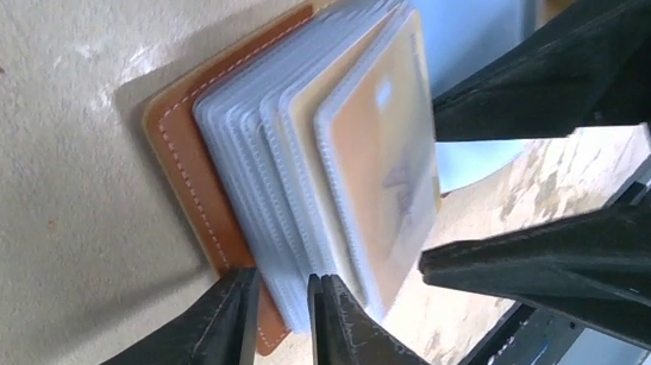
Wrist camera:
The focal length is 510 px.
Operator: Give me the side offset to the card holder near (168, 125), measured from the fingertips.
(A) right by 2.6 cm
(B) left by 2.6 cm
Robot: B
Operator: In the approach direction, what's the distance between the fingertips and the card holder near (168, 125)?
Robot: 1.4 cm
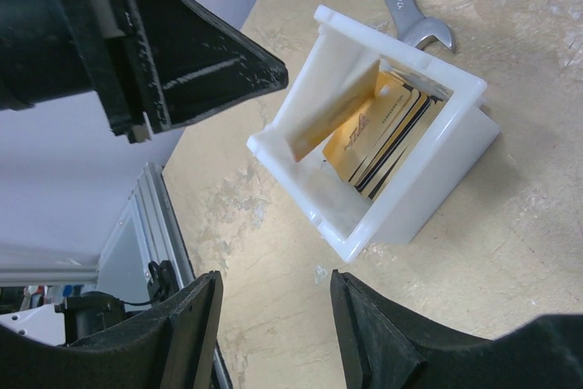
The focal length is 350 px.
Operator: Give me the side offset to the wrench, measured from the fingertips.
(A) left by 11.1 cm
(B) right by 11.1 cm
Robot: B
Operator: In the approach direction, what's the distance between the fingertips and the wrench?
(A) 20.3 cm
(B) 36.9 cm
(C) 11.2 cm
Robot: A
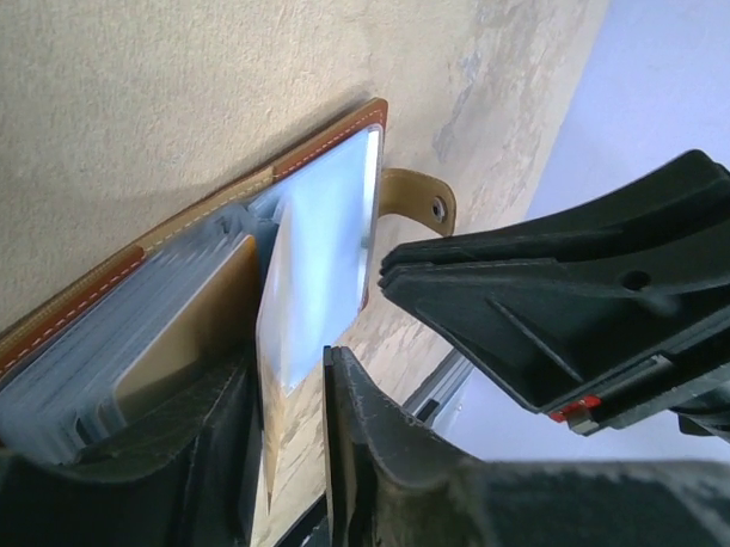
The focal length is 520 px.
Operator: Give me the side offset to the card holder near (415, 196), measured from the fingertips.
(A) right by 4.9 cm
(B) left by 4.9 cm
Robot: A
Operator: In the approach direction, what's the distance between the fingertips and the card holder near (415, 196)?
(A) 8.9 cm
(B) 13.7 cm
(C) 3.7 cm
(D) 5.7 cm
Robot: A
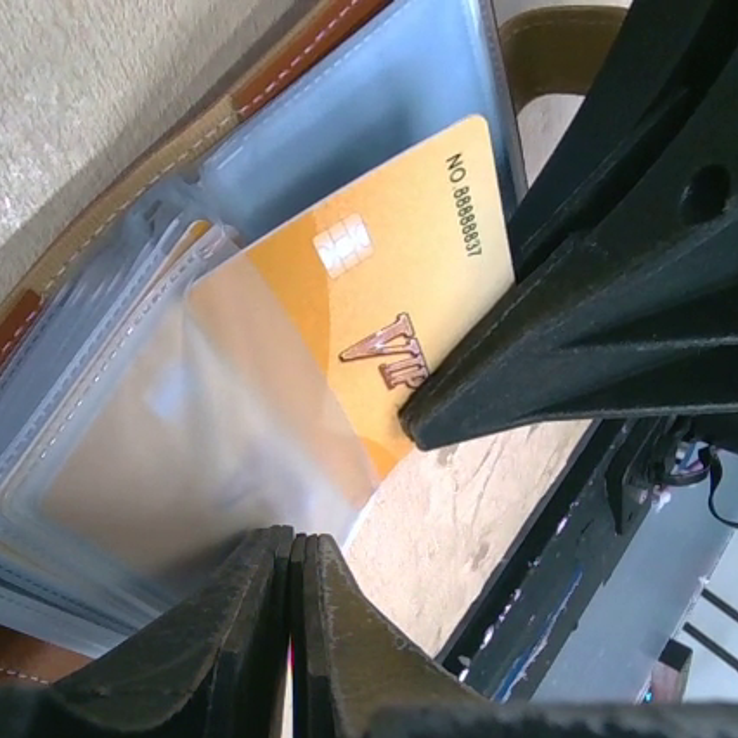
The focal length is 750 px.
Operator: Give me the side offset to the orange-yellow credit card, measured from the fingertips.
Robot: Right by 1.8 cm
Operator: In the approach direction, what's the distance between the fingertips and the orange-yellow credit card?
(A) 5.2 cm
(B) 2.6 cm
Robot: B
